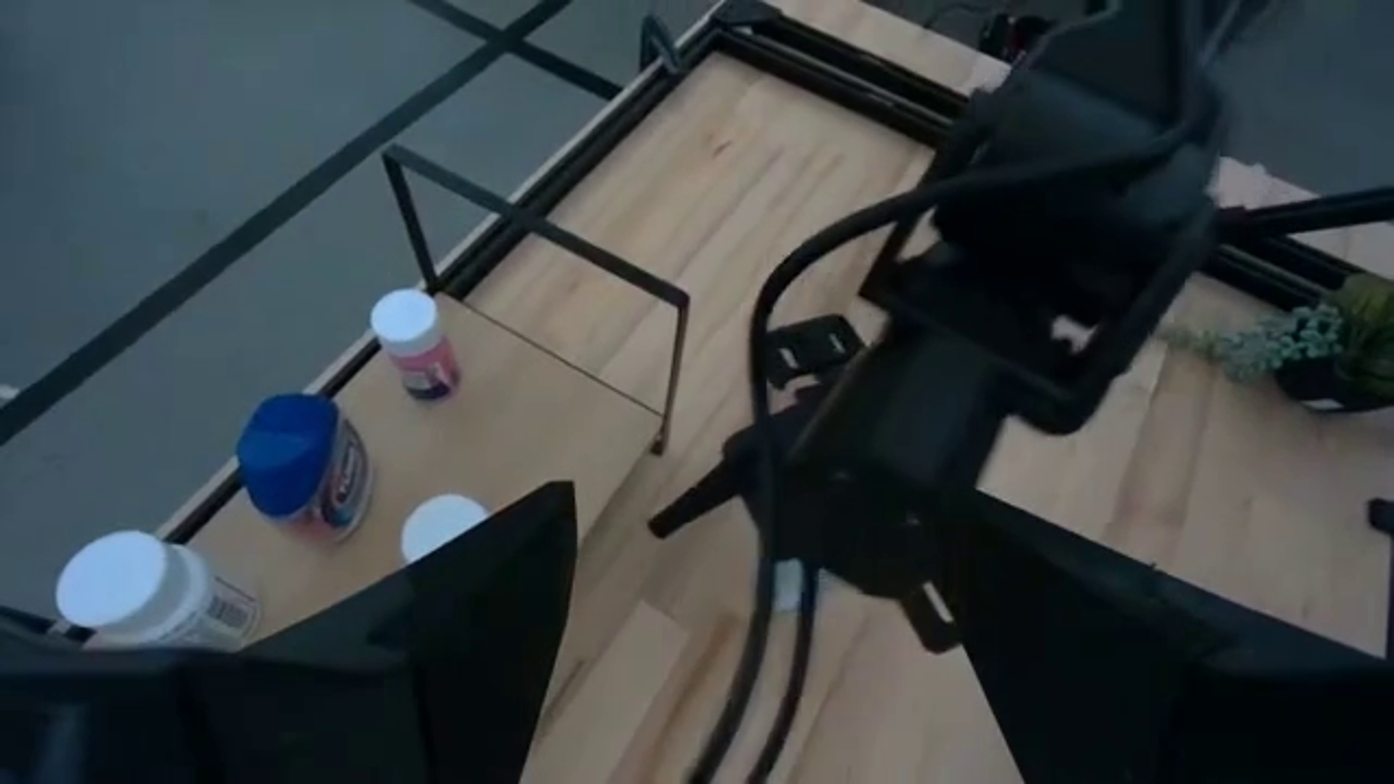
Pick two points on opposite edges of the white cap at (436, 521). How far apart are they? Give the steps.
Real span ≈ 4.0 cm
Opposite edges: (402, 542), (471, 501)
Apparent span = √((471 − 402)² + (542 − 501)²) = 80 px
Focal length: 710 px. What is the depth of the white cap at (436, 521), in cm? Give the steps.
Distance from the camera = focal length × real span ÷ apparent span = 710 × 4.0 ÷ 80 = 35.5 cm
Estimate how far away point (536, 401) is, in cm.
48.4
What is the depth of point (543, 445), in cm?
46.9
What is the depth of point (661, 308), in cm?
58.9
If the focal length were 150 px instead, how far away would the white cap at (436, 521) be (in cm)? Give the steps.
Distance from the camera = focal length × real span ÷ apparent span = 150 × 4.0 ÷ 80 = 7.5 cm
